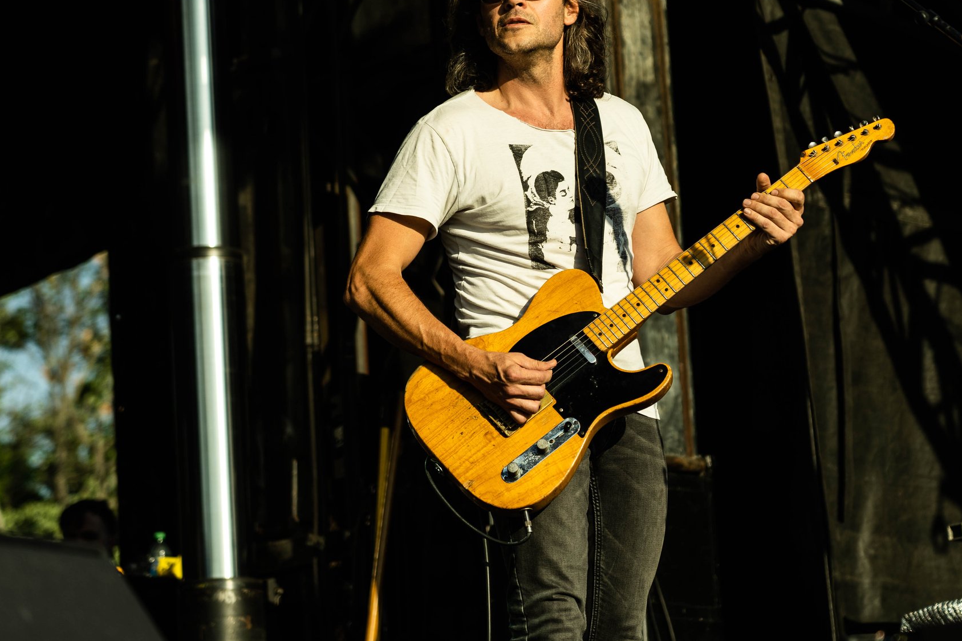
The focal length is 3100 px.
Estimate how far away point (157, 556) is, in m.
13.352
